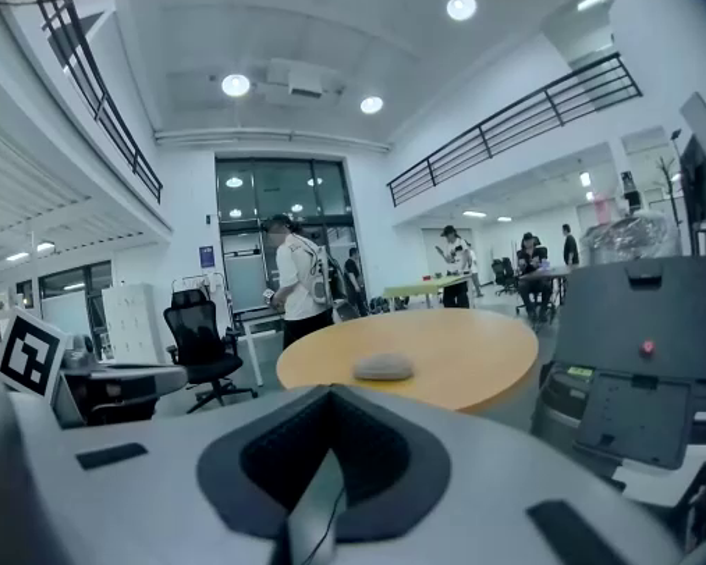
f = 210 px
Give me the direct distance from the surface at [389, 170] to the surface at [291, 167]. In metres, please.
2.83
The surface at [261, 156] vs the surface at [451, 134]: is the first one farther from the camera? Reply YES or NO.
YES.
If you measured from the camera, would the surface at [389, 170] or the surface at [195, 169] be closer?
surface at [195, 169]
